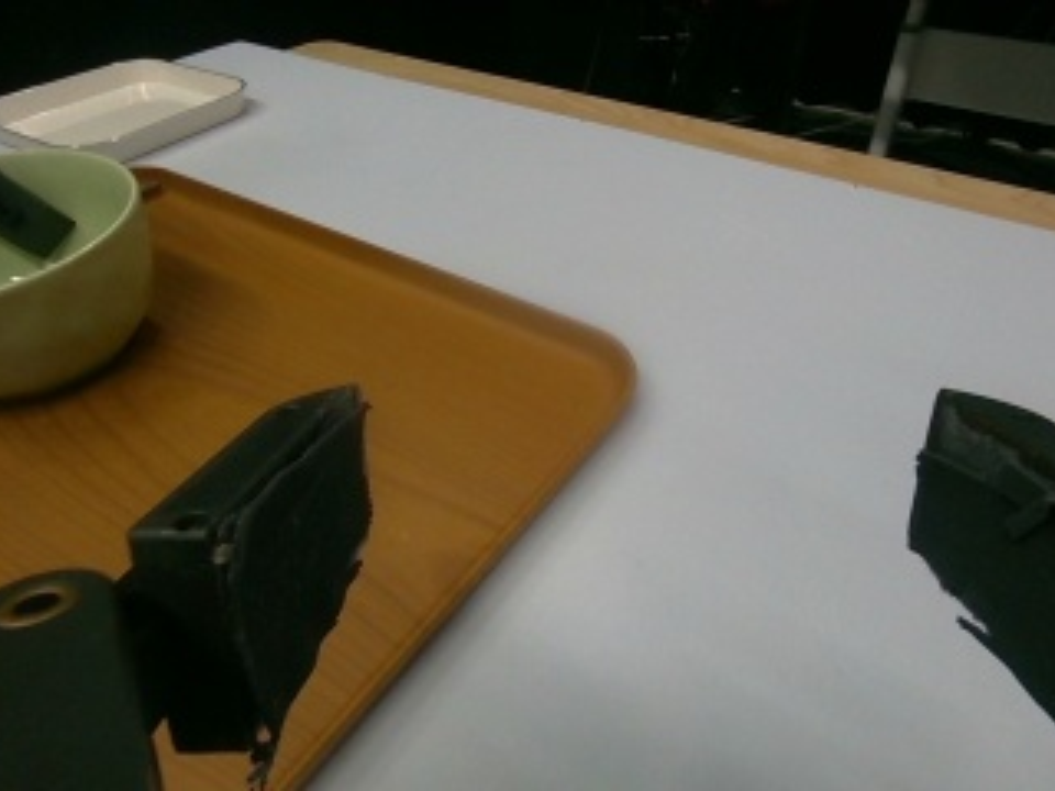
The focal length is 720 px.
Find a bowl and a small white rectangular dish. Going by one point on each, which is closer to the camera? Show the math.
Bowl: at (1, 321), depth ~ 25.6 cm
Small white rectangular dish: at (126, 107), depth ~ 55.9 cm
Compare the depths: 25.6 < 55.9
Closer to the camera: bowl
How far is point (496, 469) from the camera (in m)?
0.262
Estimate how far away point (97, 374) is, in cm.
30.5
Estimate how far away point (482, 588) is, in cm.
22.8
